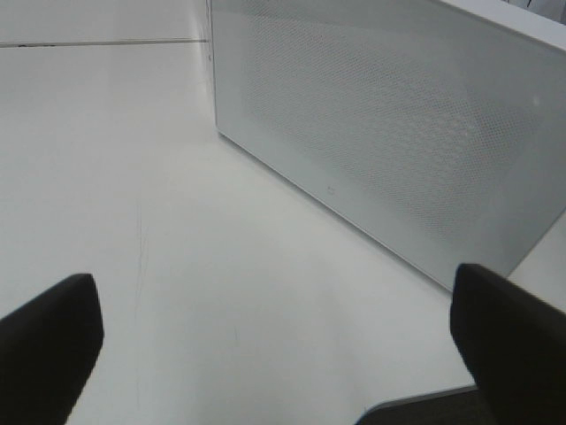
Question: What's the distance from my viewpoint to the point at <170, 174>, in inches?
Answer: around 19.8in

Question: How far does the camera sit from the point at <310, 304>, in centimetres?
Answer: around 40.3cm

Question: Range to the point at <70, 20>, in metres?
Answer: around 0.724m

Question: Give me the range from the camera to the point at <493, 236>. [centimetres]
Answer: around 33.6cm

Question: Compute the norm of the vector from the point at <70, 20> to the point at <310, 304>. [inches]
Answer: around 24.6in

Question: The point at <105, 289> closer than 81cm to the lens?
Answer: yep

